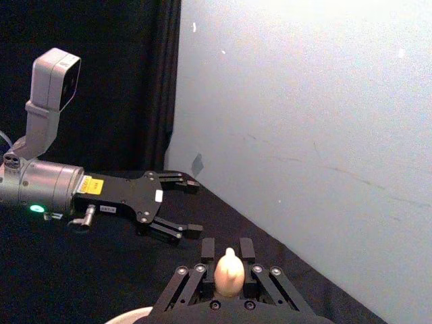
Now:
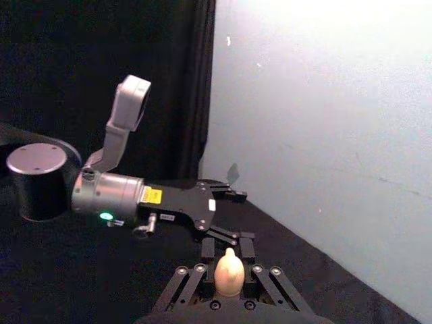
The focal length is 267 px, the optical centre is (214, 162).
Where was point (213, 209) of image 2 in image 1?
[160, 200]
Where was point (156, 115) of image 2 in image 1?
[118, 104]
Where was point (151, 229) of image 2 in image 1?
[87, 222]
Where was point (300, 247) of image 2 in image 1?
[260, 238]
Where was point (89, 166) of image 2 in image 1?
[12, 152]
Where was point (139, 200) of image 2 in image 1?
[75, 191]
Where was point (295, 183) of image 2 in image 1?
[257, 174]
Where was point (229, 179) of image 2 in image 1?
[193, 170]
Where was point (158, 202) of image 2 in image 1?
[98, 192]
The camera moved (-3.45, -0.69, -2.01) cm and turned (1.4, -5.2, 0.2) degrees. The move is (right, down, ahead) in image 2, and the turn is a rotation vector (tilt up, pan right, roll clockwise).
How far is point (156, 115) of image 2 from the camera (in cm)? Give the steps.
Same point in image 1: (118, 104)
Lens distortion: small
With the camera's turn undone = (118, 104) rotated by (-1.4, 5.2, -0.2) degrees = (145, 113)
Disparity in x = 145 - 156 = -11 px
Pixels from centre = 145 - 214 = -69 px
Depth = (focal length * move right - pixels from centre * move ahead) / disparity = (267 * (-3.45) - (-69) * (-2.01)) / (-11) = (-921.15 - 138.69) / (-11) = -1059.84 / (-11) = 96.3 cm
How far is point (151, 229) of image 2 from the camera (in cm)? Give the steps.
Same point in image 1: (87, 222)
Lens distortion: small
With the camera's turn undone = (87, 222) rotated by (-1.4, 5.2, -0.2) degrees = (115, 227)
Disparity in x = 115 - 151 = -36 px
Pixels from centre = 115 - 214 = -99 px
Depth = (focal length * move right - pixels from centre * move ahead) / disparity = (267 * (-3.45) - (-99) * (-2.01)) / (-36) = (-921.15 - 198.99) / (-36) = -1120.14 / (-36) = 31.1 cm
